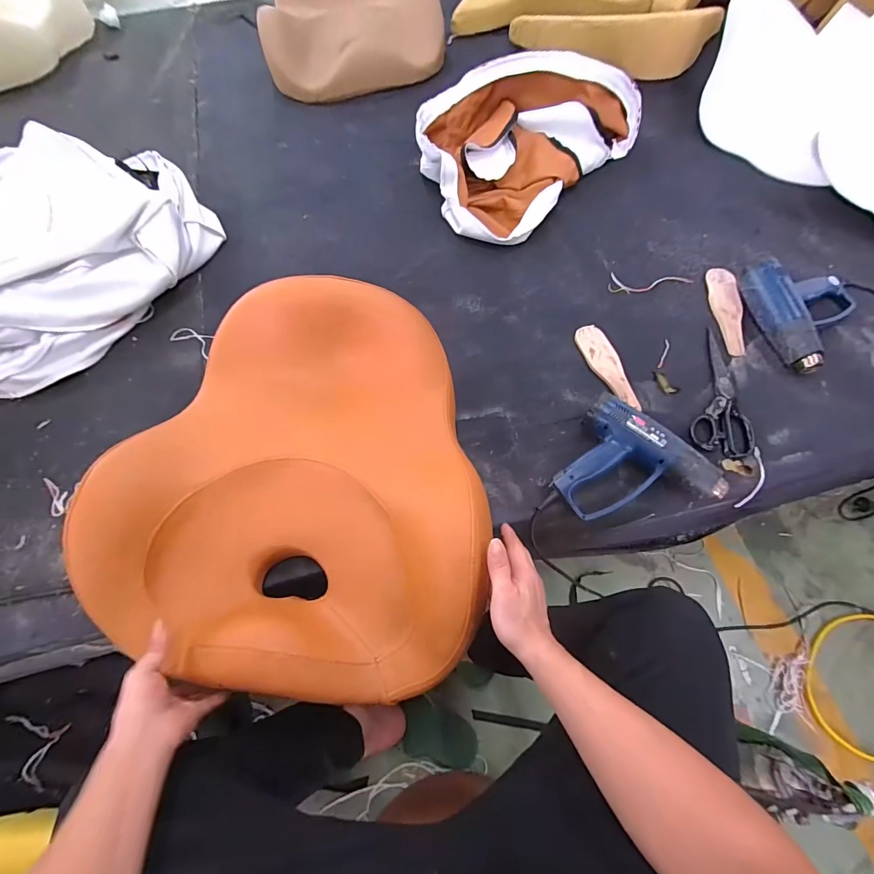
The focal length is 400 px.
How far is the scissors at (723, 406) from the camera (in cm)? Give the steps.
Opposite edges: (706, 330), (752, 456)
Real size parallel to the image plane: about 24.6 cm
Size in pixels = sqrt((752 - 706)^2 + (456 - 330)^2) = 134 px
Depth = focal length * real size / size in pixels = 400 * 24.6 / 134 = 73.4 cm
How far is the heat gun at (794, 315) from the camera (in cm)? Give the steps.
Opposite edges: (749, 267), (818, 367)
Real size parallel to the image plane: about 23.8 cm
Size in pixels = sqrt((818 - 749)^2 + (367 - 267)^2) = 121 px
Depth = focal length * real size / size in pixels = 400 * 23.8 / 121 = 78.7 cm
